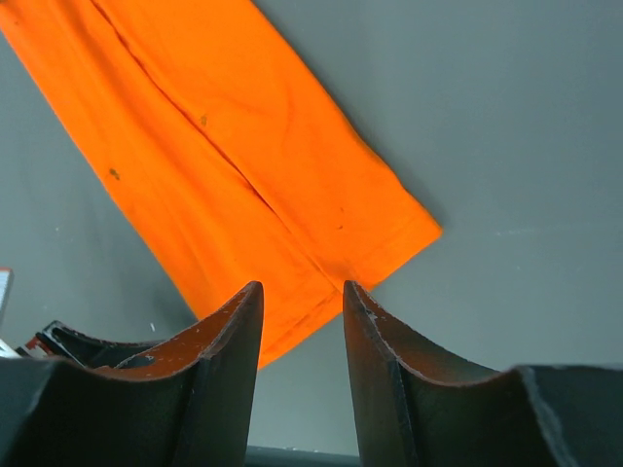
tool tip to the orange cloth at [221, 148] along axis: 0.17 m
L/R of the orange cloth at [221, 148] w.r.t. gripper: Left
